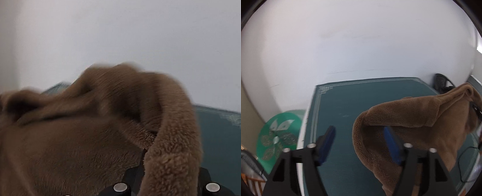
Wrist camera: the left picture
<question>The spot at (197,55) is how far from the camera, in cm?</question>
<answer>Estimated at 49.4 centimetres.</answer>
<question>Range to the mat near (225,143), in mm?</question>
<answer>380 millimetres, roughly.</answer>
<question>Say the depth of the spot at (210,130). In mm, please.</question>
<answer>Approximately 435 millimetres.</answer>
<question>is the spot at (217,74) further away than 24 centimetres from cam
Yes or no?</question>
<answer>Yes</answer>
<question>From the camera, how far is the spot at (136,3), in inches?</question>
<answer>Depth: 19.9 inches.</answer>
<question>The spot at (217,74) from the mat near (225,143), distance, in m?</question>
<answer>Straight line: 0.224 metres.</answer>
